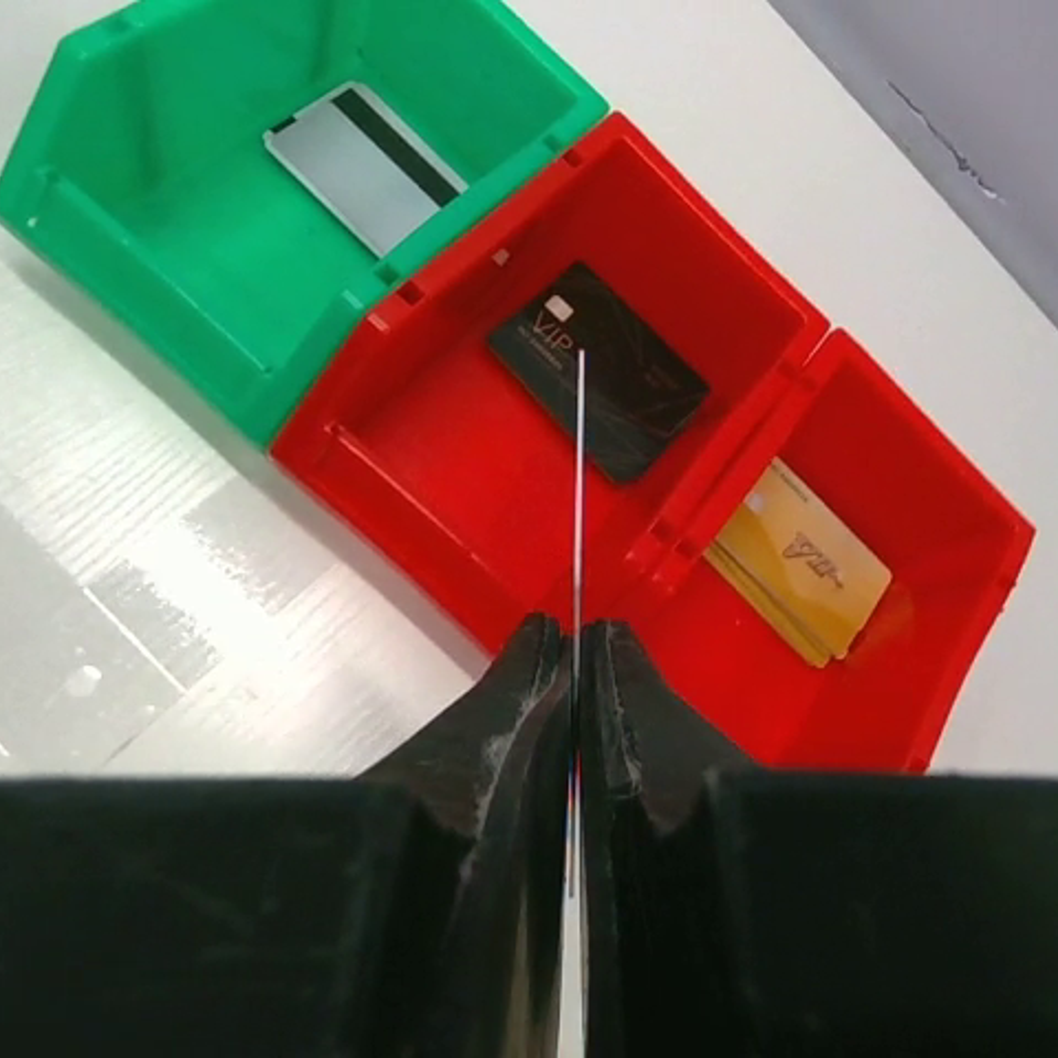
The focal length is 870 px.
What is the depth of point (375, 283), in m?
0.273
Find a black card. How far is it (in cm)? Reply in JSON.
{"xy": [646, 395], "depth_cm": 38.1}
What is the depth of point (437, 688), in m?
0.322
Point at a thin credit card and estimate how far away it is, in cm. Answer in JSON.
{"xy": [353, 153], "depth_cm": 36.3}
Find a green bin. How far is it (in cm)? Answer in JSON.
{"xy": [142, 181], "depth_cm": 31.7}
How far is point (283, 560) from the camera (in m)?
0.314
